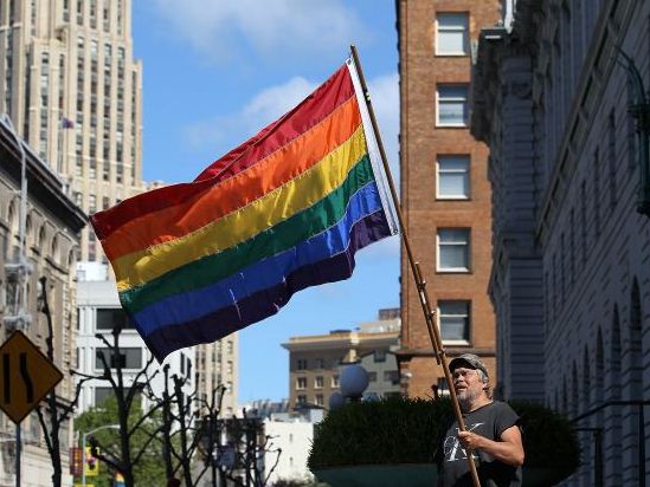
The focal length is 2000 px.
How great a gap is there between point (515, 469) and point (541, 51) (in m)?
43.6

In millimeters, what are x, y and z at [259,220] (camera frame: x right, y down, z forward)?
(-534, -189, 16418)

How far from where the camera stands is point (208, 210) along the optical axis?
657 inches

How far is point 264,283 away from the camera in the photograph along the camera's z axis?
16.3 m

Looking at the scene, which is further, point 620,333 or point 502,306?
point 502,306

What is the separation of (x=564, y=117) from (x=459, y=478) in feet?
116

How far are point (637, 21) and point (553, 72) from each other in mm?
22140

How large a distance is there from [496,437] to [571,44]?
33.1 meters

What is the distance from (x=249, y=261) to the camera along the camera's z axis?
16.4 meters

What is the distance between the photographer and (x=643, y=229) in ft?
95.0

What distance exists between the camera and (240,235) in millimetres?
16480

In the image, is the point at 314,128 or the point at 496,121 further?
the point at 496,121

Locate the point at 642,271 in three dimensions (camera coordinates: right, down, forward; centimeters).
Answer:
(466, 41, 2944)

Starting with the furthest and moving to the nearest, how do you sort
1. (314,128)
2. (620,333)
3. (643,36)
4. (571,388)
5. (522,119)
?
1. (522,119)
2. (571,388)
3. (620,333)
4. (643,36)
5. (314,128)

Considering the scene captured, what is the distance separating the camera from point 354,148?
16.0 meters

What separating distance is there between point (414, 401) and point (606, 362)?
18984 mm

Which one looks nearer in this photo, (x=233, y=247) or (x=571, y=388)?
(x=233, y=247)

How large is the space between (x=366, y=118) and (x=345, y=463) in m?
3.27

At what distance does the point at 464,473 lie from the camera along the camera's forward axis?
12.5 metres

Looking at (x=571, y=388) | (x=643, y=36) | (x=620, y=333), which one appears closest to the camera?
(x=643, y=36)

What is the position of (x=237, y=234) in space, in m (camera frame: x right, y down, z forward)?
(-0.72, -0.07, 16.54)

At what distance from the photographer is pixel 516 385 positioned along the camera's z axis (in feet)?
201

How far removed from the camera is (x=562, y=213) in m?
48.4
